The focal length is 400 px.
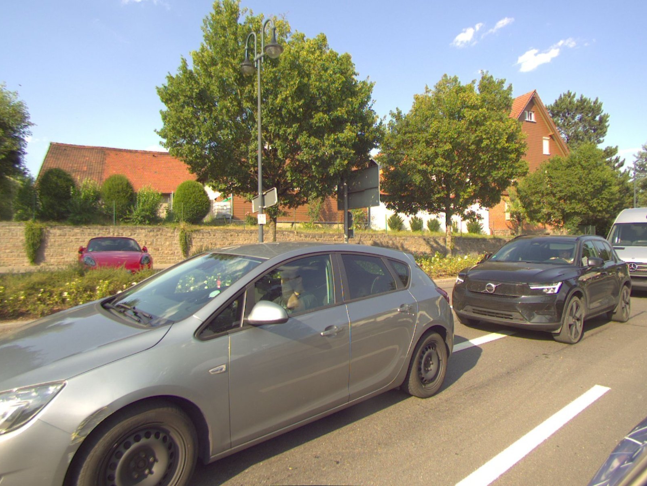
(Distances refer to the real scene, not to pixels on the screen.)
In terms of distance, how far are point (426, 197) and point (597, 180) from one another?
11512mm

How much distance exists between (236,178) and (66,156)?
109 feet

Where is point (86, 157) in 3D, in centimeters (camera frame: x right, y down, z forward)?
(-2296, -796, 3828)

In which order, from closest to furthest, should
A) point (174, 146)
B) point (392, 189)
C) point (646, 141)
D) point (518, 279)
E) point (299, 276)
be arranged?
point (299, 276)
point (518, 279)
point (174, 146)
point (392, 189)
point (646, 141)

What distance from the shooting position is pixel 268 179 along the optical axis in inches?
536

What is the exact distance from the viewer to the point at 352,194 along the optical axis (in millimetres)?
15405

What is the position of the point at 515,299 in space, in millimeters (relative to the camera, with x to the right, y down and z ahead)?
(2847, 806, 6021)

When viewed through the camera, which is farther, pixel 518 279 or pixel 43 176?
pixel 43 176

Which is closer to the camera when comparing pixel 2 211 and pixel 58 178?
pixel 58 178

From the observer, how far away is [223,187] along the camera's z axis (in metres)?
13.4

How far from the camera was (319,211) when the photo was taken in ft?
90.1

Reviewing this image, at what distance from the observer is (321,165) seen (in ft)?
40.5

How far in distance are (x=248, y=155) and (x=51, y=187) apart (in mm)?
12569

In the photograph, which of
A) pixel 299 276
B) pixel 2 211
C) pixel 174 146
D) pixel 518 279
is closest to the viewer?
pixel 299 276

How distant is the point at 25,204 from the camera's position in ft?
62.9

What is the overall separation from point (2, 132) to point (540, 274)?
913 inches

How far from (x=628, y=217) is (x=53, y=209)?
78.2 feet

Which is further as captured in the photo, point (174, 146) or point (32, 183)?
point (32, 183)

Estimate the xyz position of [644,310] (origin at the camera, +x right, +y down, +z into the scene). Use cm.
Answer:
(710, 142, 905)

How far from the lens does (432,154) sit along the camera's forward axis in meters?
16.6

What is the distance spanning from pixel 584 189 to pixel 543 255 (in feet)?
60.6

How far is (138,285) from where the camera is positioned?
349 cm

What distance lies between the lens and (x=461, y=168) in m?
19.2
